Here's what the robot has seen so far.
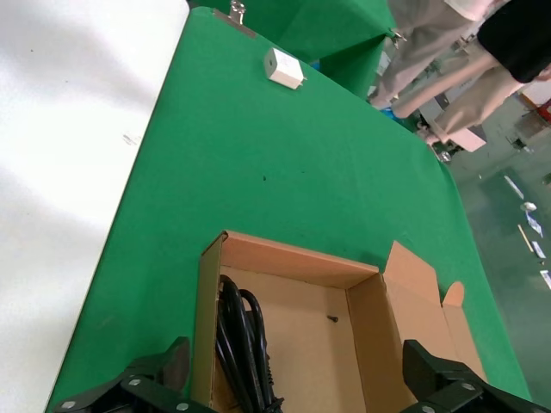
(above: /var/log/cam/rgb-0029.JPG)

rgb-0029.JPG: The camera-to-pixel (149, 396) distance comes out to 3.7 inches.
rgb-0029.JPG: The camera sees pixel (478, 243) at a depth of 98.5 inches.
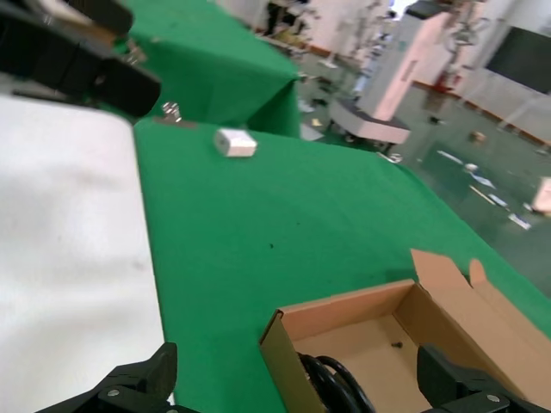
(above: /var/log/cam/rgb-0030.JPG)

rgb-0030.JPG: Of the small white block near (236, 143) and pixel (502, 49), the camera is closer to the small white block near (236, 143).
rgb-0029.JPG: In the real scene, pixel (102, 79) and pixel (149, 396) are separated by 13.4 inches, point to point.
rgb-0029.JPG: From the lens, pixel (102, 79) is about 13.4 inches away.
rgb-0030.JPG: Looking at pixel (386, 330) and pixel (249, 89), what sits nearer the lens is pixel (386, 330).
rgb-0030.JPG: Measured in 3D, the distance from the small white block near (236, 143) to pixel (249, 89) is 24.7 inches.
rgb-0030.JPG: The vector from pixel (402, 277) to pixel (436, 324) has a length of 4.6 inches.
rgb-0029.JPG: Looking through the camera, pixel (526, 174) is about 165.1 inches away.
